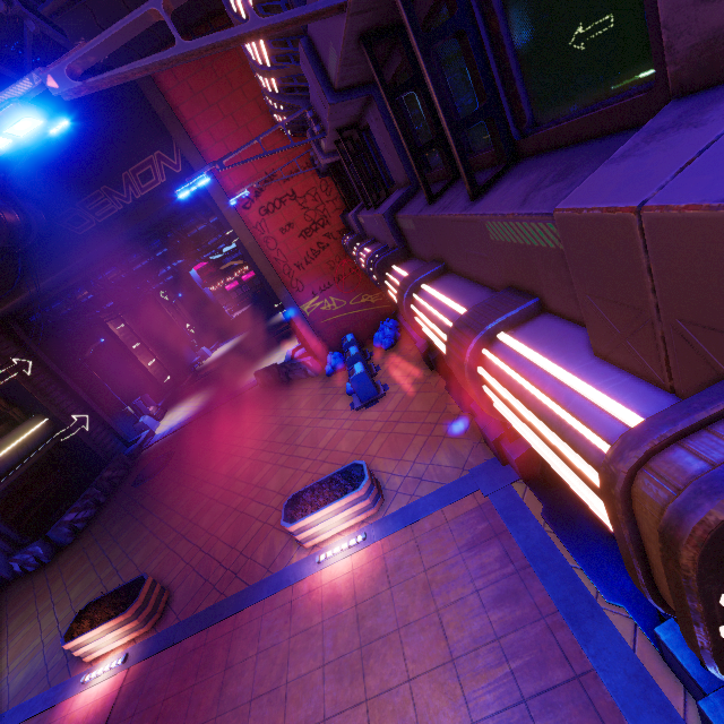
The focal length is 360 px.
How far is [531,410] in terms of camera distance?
187 cm

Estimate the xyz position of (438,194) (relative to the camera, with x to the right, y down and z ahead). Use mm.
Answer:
(815, -1793, 3863)

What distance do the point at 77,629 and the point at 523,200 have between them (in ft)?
40.8

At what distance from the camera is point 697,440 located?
1037 millimetres

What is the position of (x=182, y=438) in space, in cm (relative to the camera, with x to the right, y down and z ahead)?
(-936, 398, 1889)

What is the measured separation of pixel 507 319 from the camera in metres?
2.36

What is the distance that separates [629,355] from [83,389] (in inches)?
1041

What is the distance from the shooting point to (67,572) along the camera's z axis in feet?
42.6

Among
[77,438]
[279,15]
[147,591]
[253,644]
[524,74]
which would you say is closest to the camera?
[524,74]

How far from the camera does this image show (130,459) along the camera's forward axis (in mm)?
19453

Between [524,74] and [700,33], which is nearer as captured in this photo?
[700,33]

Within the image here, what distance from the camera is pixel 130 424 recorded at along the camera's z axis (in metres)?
23.2

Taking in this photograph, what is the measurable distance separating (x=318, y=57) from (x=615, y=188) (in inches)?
188

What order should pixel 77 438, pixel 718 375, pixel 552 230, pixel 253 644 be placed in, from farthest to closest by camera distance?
pixel 77 438, pixel 253 644, pixel 552 230, pixel 718 375

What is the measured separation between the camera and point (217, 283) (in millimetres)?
64312

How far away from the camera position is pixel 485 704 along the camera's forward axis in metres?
4.57

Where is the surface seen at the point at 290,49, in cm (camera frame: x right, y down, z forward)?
(-125, -546, 632)

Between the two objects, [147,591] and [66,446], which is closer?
[147,591]

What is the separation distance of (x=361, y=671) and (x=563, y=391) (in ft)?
20.1

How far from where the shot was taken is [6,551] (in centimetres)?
1481

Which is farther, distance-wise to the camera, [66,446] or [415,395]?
[66,446]

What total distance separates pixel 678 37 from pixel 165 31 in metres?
15.3

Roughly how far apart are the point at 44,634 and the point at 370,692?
11.2 m
